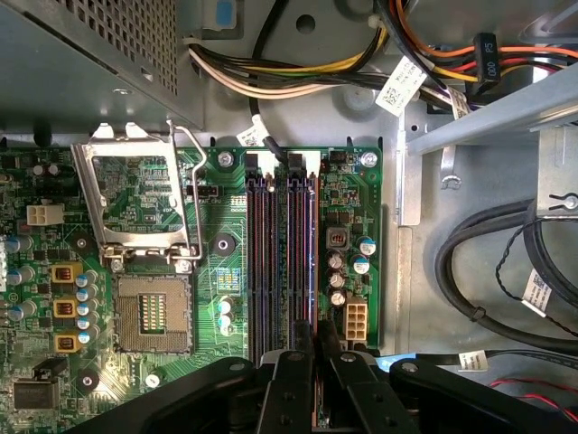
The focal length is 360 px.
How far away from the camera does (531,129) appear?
0.134 meters

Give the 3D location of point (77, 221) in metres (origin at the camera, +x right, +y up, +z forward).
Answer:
(-0.111, -0.001, 0.186)

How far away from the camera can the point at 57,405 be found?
19.4 centimetres

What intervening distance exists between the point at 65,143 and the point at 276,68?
0.121m

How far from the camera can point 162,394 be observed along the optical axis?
8.9 centimetres

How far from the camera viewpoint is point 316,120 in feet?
0.620

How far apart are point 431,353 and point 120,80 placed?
0.188m

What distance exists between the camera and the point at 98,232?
0.177 metres

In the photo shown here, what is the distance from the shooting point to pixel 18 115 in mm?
148

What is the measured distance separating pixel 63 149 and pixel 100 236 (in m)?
0.050

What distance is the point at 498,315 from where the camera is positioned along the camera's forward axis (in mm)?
199

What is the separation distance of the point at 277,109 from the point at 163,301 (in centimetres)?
11.8

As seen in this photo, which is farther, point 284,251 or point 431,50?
point 284,251

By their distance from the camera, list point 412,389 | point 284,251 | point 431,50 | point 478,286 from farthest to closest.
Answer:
point 478,286 → point 284,251 → point 431,50 → point 412,389

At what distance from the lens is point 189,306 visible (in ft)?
0.607

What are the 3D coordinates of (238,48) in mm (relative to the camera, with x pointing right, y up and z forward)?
(-27, 90, 186)

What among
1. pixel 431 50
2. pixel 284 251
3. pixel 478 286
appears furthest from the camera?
pixel 478 286

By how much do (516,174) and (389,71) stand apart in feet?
0.290

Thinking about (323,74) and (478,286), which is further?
(478,286)

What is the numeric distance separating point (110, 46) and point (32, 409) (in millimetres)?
202

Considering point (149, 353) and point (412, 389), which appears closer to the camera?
point (412, 389)

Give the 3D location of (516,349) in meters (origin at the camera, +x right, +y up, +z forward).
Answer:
(0.114, -0.064, 0.177)

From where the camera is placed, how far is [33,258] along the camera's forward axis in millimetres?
188
